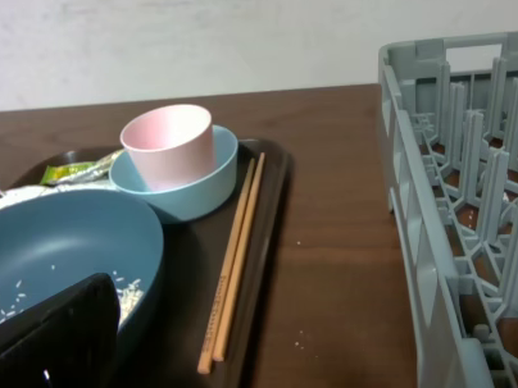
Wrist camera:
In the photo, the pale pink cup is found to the left of the gripper.
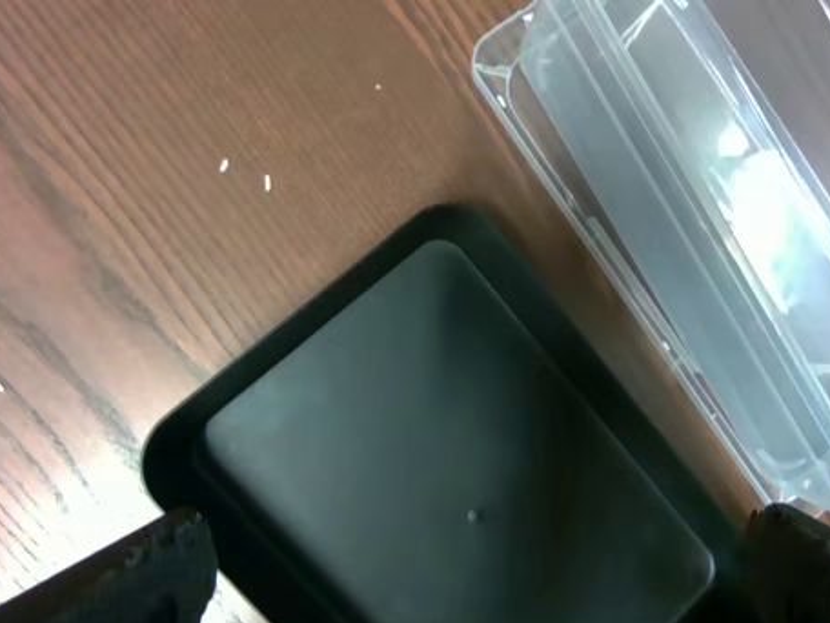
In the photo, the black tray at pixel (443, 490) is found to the left of the gripper.
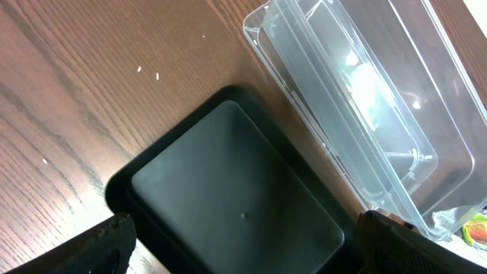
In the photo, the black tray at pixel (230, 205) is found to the left of the gripper.
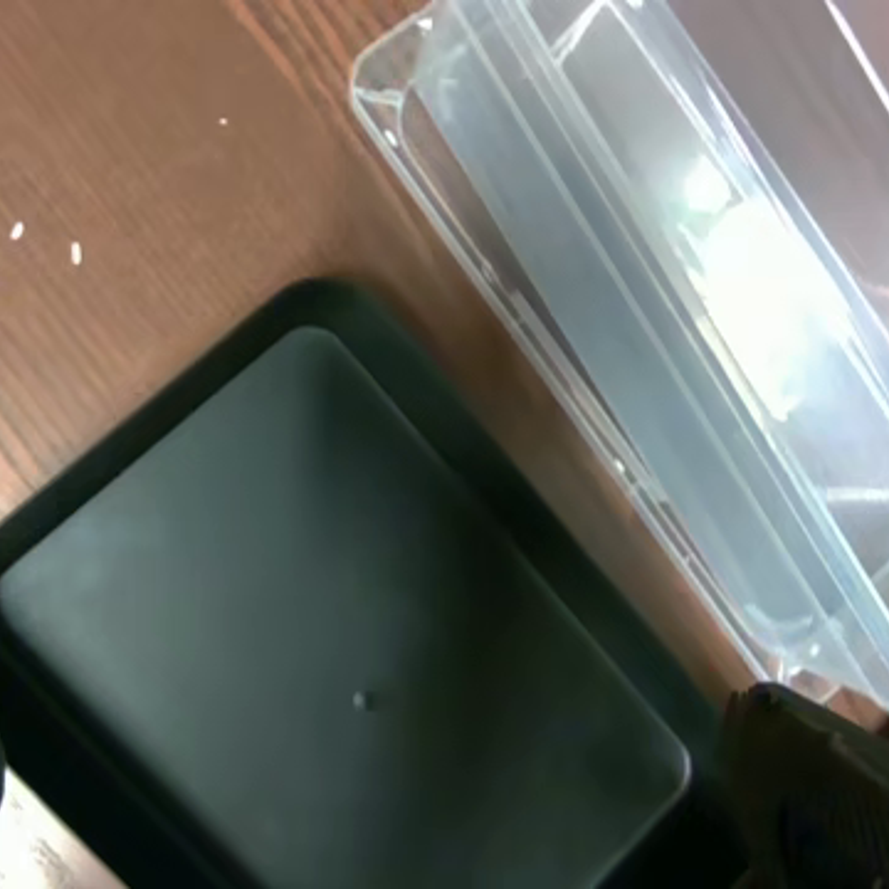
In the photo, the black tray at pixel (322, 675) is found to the left of the gripper.
